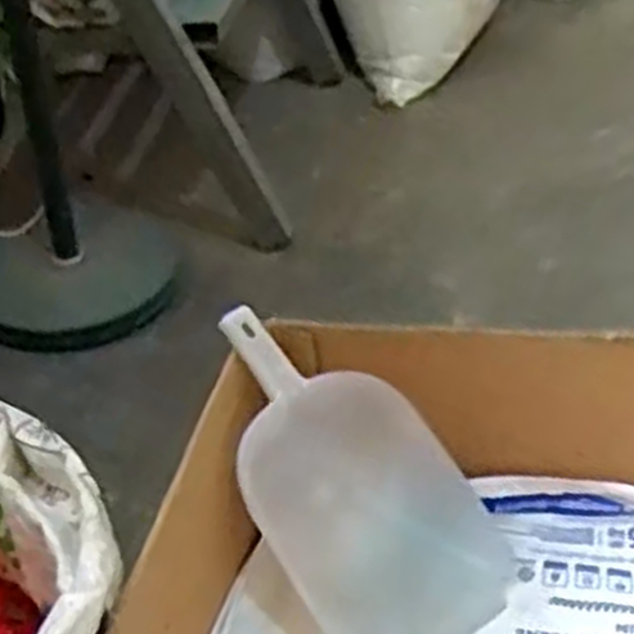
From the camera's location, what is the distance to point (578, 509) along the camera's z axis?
0.884 m

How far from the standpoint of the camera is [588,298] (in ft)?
4.640

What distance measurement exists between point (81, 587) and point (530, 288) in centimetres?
96.4

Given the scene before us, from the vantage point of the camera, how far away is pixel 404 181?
158.6 centimetres

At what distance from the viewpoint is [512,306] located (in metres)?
1.402

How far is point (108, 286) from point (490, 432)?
2.121ft

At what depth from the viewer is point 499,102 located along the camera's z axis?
1.753 m

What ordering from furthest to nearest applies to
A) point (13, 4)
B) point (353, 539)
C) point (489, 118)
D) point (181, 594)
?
point (489, 118)
point (13, 4)
point (353, 539)
point (181, 594)

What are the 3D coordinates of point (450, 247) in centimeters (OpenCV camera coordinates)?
(18.0, -9.0, 147.7)

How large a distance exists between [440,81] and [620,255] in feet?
1.605

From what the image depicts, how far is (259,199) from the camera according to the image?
1430 millimetres

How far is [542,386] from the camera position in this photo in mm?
842

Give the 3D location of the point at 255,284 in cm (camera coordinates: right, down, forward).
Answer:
(-8.4, -4.0, 136.7)

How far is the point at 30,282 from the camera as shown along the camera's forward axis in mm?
1334

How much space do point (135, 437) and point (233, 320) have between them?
0.461m

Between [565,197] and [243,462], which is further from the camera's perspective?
[565,197]

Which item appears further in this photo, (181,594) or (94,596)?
(181,594)

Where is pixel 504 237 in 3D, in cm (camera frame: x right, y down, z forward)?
(25.6, -10.4, 150.2)

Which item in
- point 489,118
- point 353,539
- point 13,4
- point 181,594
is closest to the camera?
point 181,594

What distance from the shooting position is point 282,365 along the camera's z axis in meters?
0.833

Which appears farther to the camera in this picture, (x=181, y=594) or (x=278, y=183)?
(x=278, y=183)

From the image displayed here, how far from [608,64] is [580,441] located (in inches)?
44.25

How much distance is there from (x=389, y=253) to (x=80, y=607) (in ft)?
3.147
